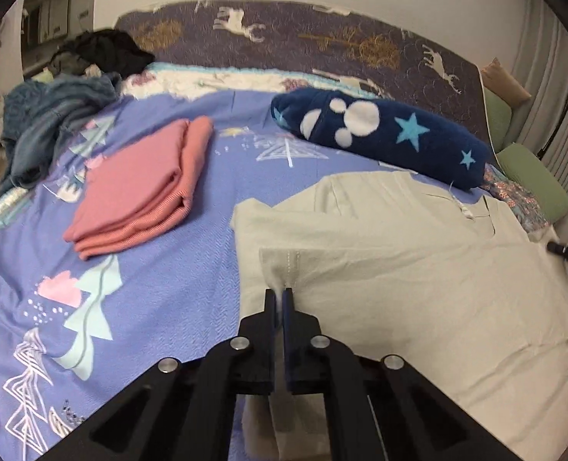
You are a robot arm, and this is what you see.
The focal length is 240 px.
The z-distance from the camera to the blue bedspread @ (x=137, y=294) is 0.18 meters.
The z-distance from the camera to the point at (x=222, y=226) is 0.21 meters.
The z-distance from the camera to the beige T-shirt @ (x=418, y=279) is 0.15 meters.
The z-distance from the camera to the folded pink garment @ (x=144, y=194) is 0.23 meters.
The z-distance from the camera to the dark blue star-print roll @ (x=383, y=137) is 0.31 meters.
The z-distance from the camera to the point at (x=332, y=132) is 0.35 meters.
